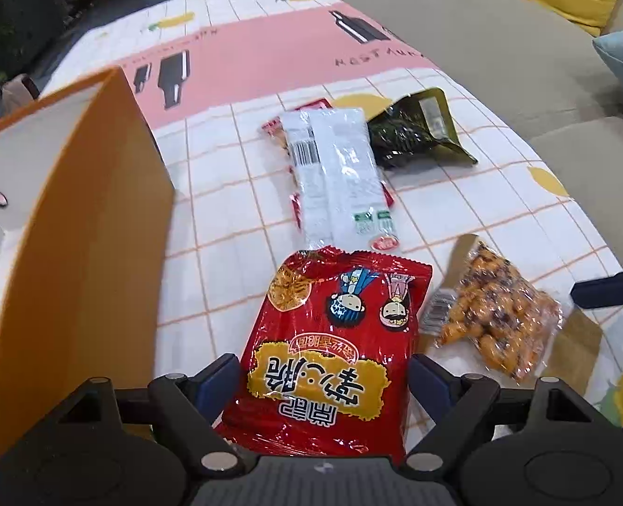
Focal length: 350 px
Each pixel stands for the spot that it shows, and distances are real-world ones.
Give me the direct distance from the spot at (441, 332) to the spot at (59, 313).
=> 17.8 centimeters
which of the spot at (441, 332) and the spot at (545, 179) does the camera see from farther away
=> the spot at (545, 179)
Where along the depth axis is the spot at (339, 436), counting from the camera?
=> 13.0 centimeters
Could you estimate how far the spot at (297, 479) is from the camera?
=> 5.3 centimeters
